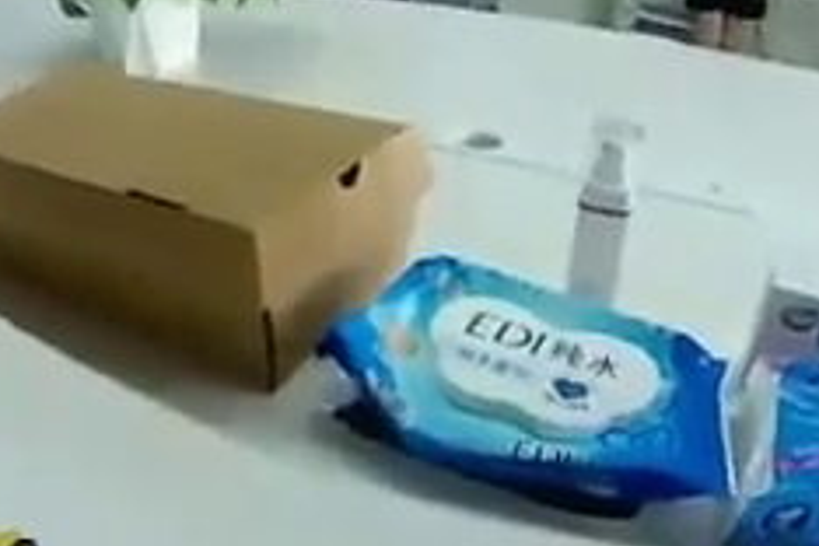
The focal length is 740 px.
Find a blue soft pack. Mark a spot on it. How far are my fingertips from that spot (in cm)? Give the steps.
Where the fingertips would meet: at (526, 525), depth ≈ 12.8 cm
Blue soft pack: at (526, 386), depth ≈ 31.5 cm
Ahead = object depth − fingertip depth = 31.5 − 12.8 = 18.7 cm
Right of the fingertips ≈ 1.5 cm
Down from the fingertips ≈ 1.5 cm
Total distance = √(ahead² + right² + down²) = √(18.7² + 1.5² + 1.5²) = 18.8 cm
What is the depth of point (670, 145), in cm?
69.8
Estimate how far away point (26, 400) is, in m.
0.32
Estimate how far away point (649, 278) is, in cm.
46.9
